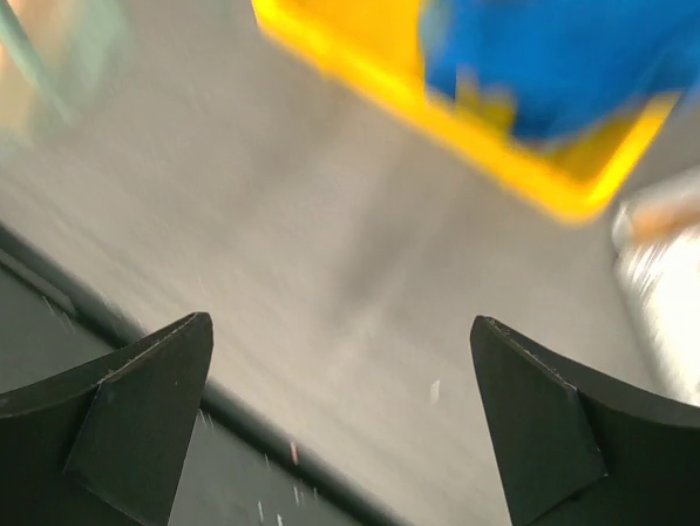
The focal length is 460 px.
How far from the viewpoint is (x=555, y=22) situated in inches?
9.31

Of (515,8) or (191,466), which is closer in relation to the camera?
(515,8)

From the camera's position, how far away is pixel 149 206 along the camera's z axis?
35.6 cm

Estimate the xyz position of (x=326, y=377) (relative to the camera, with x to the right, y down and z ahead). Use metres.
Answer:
(-0.018, 0.085, 0.342)

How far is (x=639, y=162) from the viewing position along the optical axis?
30.3cm

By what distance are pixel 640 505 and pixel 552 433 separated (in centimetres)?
2.5

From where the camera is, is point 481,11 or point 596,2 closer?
point 596,2

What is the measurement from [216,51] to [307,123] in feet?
0.30

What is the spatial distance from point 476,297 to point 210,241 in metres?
0.20

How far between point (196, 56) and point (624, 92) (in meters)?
0.29

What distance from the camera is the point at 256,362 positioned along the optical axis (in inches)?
13.77

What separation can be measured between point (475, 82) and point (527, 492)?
22.9 centimetres

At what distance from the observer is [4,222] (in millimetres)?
376

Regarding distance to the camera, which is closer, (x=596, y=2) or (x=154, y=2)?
(x=596, y=2)

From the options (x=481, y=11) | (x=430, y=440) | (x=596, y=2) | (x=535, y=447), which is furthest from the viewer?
(x=430, y=440)

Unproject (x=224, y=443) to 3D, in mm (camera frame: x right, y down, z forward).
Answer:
(-98, 141, 355)

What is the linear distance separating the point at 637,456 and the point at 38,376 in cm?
43.7

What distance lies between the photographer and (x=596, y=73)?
243 mm

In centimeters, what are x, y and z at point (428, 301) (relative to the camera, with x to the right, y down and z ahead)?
(5.6, 2.7, 32.8)

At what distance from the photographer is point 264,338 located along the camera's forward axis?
1.141 ft

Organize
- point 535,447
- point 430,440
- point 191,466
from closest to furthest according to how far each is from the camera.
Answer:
1. point 535,447
2. point 430,440
3. point 191,466

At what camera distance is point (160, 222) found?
0.35 metres

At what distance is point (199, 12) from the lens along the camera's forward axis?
0.34 metres
